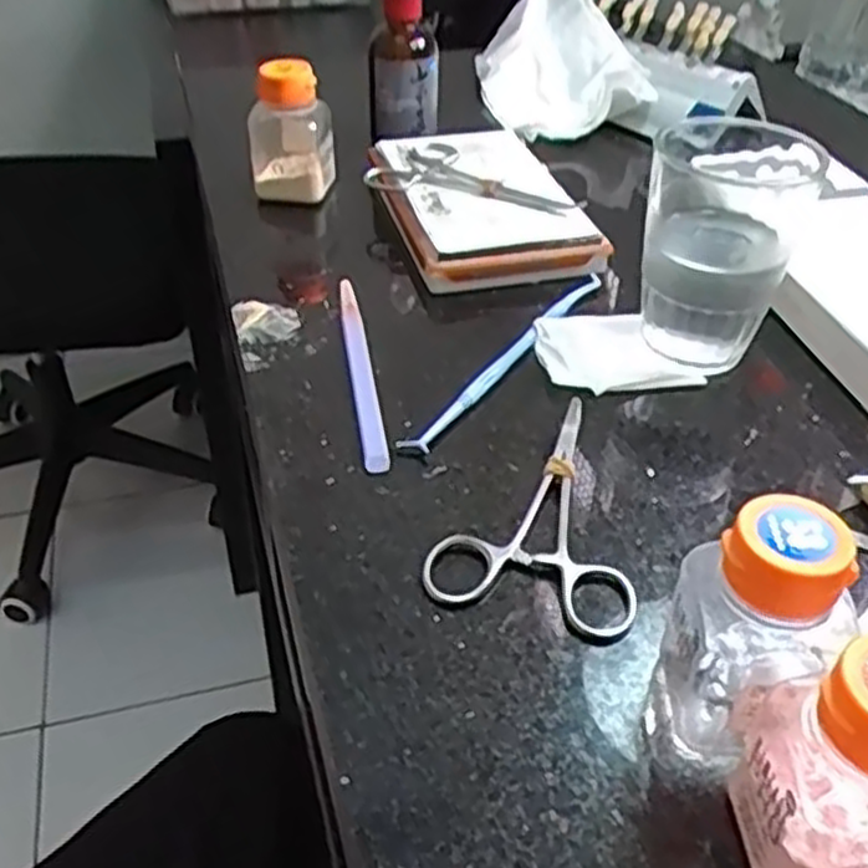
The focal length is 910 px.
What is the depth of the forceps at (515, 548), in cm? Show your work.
Edge pixels: (580, 398), (582, 637)
Physical span ≈ 8.8 cm
Span in pixels = √((582 − 580)² + (637 − 398)²) = 239 px
Distance from the camera = focal length × physical span ÷ span in pixels = 910 × 8.8 ÷ 239 = 33.5 cm
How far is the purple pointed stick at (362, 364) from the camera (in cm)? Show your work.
Edge pixels: (348, 279), (378, 474)
Physical span ≈ 8.7 cm
Span in pixels = √((378 − 348)² + (474 − 279)²) = 197 px
Distance from the camera = focal length × physical span ÷ span in pixels = 910 × 8.7 ÷ 197 = 40.2 cm
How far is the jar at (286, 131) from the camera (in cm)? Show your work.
Edge pixels: (284, 57), (295, 204)
Physical span ≈ 8.4 cm
Span in pixels = √((295 − 284)² + (204 − 57)²) = 147 px
Distance from the camera = focal length × physical span ÷ span in pixels = 910 × 8.4 ÷ 147 = 52.0 cm
